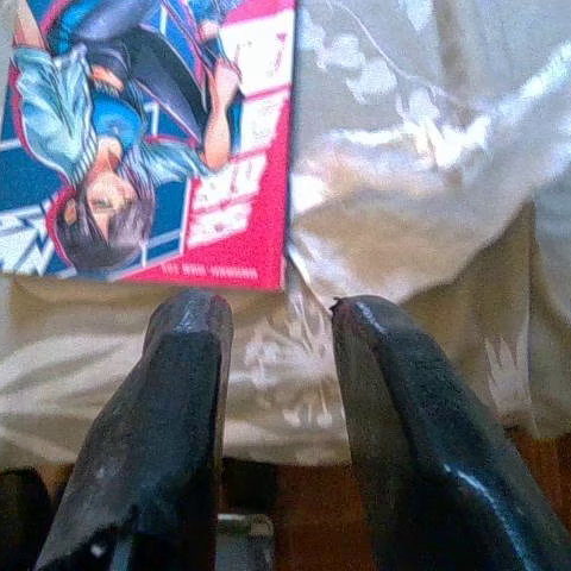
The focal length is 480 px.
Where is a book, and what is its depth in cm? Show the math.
Location: (142, 171)
Endpoints: (1, 133), (288, 145)
Size in the image = √((288 − 1)² + (145 − 133)²) = 287 px
True size ≈ 15.8 cm
Distance from the camera = focal length × true size / size in the image = 480 × 15.8 / 287 = 26.4 cm
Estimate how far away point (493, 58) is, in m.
0.275
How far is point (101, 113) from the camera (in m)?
0.266
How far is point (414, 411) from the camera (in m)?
0.063
